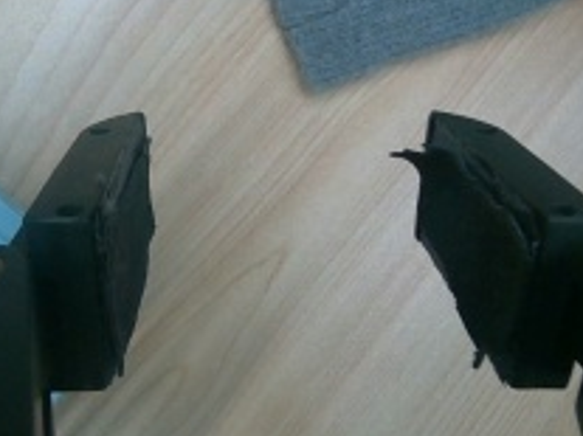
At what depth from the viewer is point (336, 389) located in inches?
8.01

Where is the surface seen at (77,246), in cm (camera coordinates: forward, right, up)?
(7.7, -2.7, -0.4)

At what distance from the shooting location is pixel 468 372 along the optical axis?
21.0 centimetres

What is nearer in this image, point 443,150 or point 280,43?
point 443,150

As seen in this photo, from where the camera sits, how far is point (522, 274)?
0.082 metres

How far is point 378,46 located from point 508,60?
48 mm

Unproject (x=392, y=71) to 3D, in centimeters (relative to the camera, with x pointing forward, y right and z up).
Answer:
(21.1, 3.5, 5.1)

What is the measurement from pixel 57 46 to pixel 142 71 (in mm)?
29

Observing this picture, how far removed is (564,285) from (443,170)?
3.0 centimetres

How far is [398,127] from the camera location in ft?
0.691

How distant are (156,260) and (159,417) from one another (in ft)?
0.162

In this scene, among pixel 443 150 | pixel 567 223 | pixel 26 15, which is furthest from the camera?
pixel 26 15

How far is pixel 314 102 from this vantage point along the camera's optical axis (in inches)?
8.13

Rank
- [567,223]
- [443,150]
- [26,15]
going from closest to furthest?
[567,223]
[443,150]
[26,15]

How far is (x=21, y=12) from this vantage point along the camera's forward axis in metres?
0.193

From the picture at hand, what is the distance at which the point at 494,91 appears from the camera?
8.52 inches

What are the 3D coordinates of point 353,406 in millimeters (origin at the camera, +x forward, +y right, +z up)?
(204, 19, -60)

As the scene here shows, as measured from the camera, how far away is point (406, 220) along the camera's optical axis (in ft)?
0.687

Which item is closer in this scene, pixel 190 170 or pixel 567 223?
pixel 567 223

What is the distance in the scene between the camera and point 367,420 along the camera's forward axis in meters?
0.205

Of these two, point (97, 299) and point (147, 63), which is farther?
point (147, 63)

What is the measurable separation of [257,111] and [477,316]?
126 mm

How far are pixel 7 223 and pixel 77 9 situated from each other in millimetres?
112
